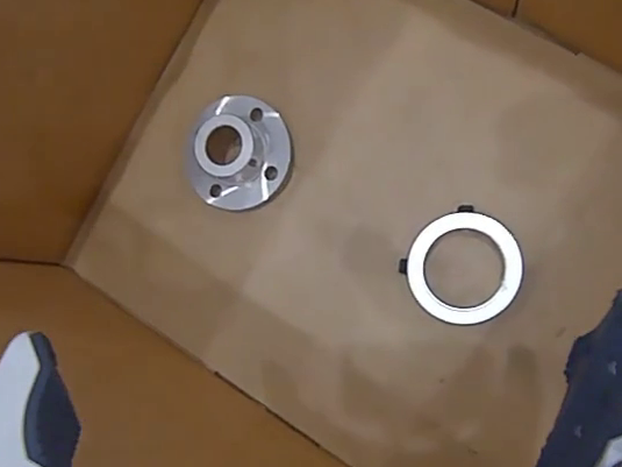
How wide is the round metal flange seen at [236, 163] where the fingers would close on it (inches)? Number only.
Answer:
1.9
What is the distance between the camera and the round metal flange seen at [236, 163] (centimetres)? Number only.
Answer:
25.7
